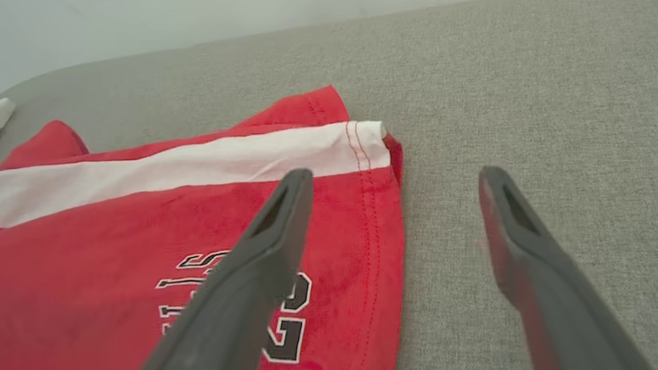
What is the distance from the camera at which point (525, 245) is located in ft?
0.257

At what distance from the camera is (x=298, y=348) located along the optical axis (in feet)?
0.589

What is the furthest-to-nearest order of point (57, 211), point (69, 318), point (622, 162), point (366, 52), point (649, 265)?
point (366, 52) > point (57, 211) > point (69, 318) > point (622, 162) > point (649, 265)

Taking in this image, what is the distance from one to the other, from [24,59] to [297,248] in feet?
3.010

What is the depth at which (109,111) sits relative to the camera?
0.399 m

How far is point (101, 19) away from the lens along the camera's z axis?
673 millimetres

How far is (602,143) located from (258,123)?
18.6cm

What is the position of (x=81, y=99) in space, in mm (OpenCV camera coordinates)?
(-241, -85, 444)

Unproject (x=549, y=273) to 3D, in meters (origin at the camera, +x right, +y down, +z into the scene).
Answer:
(0.040, 0.017, 0.072)

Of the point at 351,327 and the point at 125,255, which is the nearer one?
the point at 351,327

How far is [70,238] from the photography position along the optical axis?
0.216 meters

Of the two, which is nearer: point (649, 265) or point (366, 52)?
point (649, 265)

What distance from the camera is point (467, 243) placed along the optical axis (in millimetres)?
188

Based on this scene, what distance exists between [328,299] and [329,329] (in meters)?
0.013

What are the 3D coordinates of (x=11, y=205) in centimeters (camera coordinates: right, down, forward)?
(-16.6, 1.0, 24.9)

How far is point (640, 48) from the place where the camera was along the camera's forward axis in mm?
218

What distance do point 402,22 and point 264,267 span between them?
0.317m

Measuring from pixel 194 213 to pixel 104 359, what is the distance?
0.067 metres

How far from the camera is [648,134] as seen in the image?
18.3 cm

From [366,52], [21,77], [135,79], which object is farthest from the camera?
[21,77]

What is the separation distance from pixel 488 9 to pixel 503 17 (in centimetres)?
2.3

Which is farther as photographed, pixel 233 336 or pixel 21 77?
pixel 21 77

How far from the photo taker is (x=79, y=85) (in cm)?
48.3
